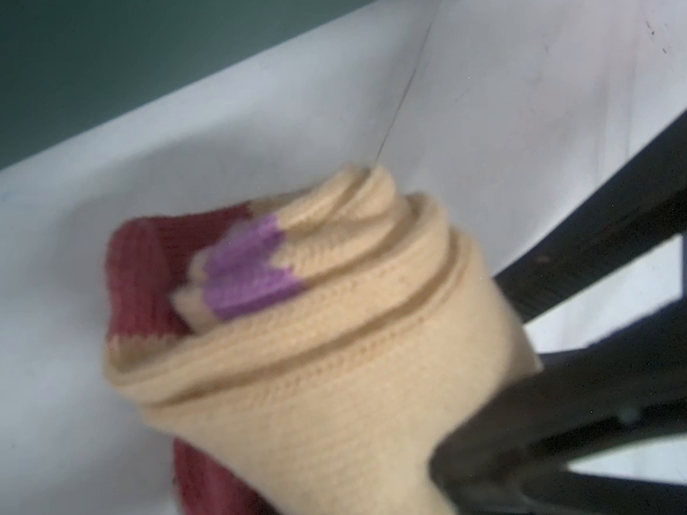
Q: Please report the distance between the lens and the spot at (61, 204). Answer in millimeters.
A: Approx. 86 millimeters
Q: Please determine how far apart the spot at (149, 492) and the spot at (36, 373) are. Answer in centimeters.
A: Approx. 3.4 centimeters
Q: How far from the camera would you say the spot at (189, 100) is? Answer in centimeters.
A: Approx. 10.6 centimeters
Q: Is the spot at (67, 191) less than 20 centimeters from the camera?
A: Yep
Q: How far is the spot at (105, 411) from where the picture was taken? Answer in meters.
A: Approx. 0.083 meters
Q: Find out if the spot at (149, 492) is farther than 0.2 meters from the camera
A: Nope
